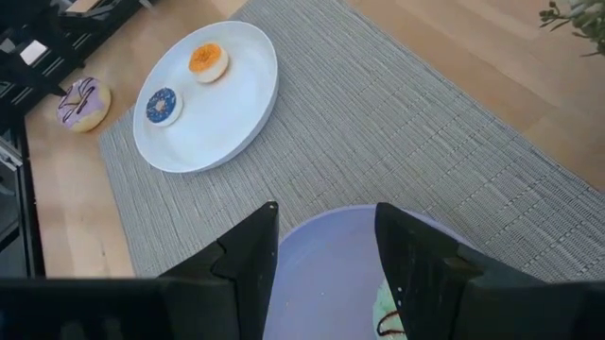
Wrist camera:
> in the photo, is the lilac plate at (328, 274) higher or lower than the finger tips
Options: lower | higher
lower
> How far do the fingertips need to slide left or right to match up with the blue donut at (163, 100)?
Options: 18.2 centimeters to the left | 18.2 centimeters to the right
18.2 centimeters to the left
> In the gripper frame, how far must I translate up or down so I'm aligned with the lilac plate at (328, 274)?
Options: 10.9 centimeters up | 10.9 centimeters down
10.9 centimeters down
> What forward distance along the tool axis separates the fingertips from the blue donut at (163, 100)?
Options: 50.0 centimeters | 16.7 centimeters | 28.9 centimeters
28.9 centimeters
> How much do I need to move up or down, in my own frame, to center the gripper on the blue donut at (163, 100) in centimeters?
0.5 centimeters up
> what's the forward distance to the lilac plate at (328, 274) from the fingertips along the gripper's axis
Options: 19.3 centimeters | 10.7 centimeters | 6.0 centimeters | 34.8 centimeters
10.7 centimeters
